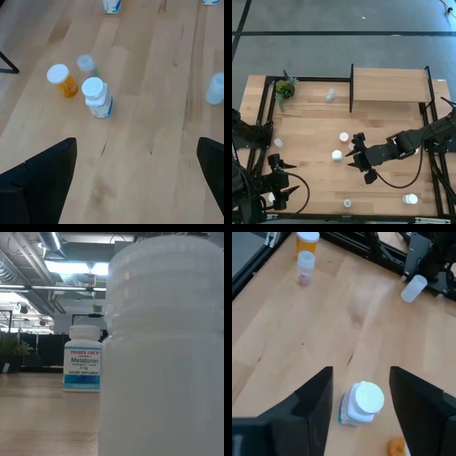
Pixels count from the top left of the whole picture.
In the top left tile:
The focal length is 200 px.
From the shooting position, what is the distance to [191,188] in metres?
0.33

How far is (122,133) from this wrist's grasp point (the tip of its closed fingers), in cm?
28.6

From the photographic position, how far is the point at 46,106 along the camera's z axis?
46.2 centimetres

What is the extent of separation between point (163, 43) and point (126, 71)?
11.4cm

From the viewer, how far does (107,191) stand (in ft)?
1.16

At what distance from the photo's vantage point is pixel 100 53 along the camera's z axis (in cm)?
49.9

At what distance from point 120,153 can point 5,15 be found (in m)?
0.60

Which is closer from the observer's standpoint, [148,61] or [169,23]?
[148,61]

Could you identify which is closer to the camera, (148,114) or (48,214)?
(48,214)

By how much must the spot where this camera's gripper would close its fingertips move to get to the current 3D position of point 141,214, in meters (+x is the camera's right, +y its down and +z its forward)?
(0.035, 0.148, 0.215)

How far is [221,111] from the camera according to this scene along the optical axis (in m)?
0.37

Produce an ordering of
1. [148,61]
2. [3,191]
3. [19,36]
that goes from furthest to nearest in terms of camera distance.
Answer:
[19,36] → [148,61] → [3,191]

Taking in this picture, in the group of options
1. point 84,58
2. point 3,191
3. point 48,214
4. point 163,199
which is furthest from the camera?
point 84,58

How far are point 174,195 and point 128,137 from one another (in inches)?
5.05

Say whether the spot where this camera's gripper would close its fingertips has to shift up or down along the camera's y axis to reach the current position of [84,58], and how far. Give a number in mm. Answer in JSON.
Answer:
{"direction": "up", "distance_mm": 132}

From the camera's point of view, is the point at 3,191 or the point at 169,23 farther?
the point at 169,23

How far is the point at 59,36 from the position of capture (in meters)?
0.56

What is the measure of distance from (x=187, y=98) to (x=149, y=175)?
0.557 feet

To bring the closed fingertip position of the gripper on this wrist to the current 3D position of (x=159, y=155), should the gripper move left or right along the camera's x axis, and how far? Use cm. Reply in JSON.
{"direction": "right", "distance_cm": 7.3}

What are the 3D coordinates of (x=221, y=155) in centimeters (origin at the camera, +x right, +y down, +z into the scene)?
(4.5, 1.8, 8.0)

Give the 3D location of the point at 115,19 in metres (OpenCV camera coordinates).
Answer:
(0.010, -0.248, 0.542)

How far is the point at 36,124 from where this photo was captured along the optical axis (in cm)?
44.7

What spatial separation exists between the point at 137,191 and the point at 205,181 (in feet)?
0.37

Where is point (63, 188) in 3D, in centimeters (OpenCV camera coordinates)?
(-2.2, 3.5, 9.1)

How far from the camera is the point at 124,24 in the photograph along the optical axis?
0.53 m

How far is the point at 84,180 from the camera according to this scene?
36.9cm

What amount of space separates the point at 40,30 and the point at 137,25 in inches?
11.07
